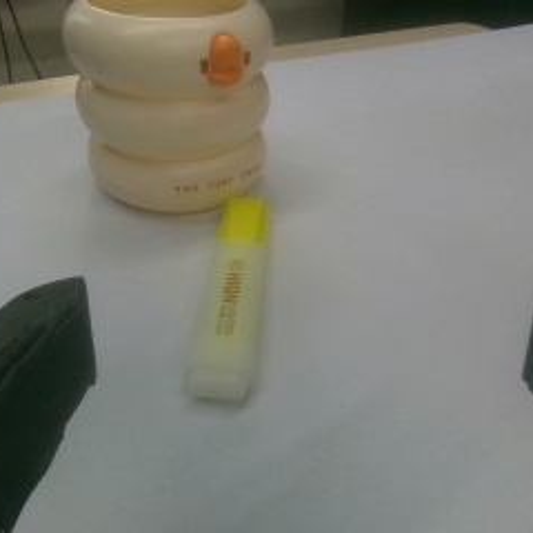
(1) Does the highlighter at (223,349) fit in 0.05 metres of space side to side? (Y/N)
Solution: Y
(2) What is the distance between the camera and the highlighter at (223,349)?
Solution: Estimated at 18.4 centimetres.
